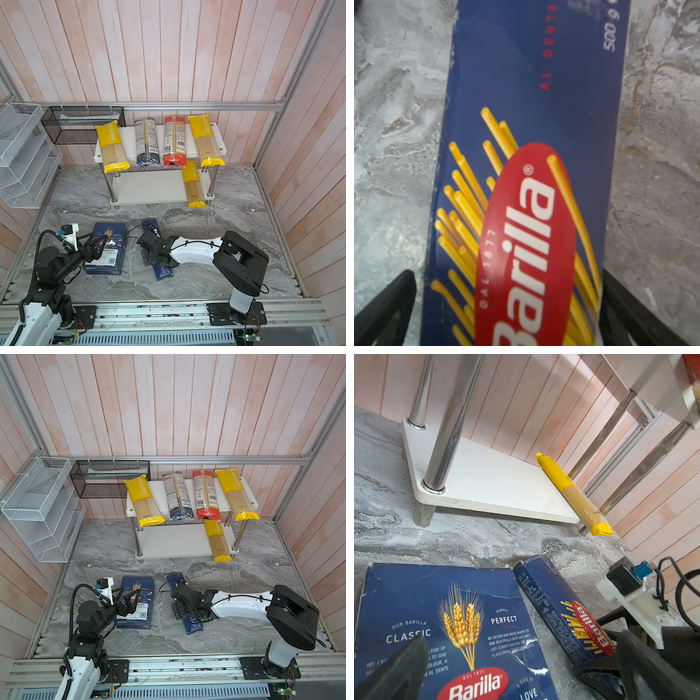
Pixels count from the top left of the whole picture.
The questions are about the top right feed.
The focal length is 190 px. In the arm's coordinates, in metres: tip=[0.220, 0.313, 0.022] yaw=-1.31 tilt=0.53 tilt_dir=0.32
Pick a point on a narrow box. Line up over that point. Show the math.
Narrow box: pixel (536, 75)
Where the gripper would land: (498, 280)
Offset right in the image ≈ 0.015 m
Offset up in the image ≈ 0.081 m
Image right, in the arm's axes = (cos(yaw), sin(yaw)) = (cos(-1.31), sin(-1.31)) = (0.258, -0.966)
Image up, in the arm's axes = (-sin(yaw), cos(yaw)) = (0.966, 0.258)
Move = offset right · image right + offset up · image up = 0.015 · (0.258, -0.966) + 0.081 · (0.966, 0.258) = (0.082, 0.006) m
Target = tip + move = (0.220, 0.313) + (0.082, 0.006) = (0.302, 0.319) m
Distance to move = √(0.082² + 0.006²) = 0.082 m
Lined up before the move (within 0.02 m)? 0.082 ≥ 0.02, so no
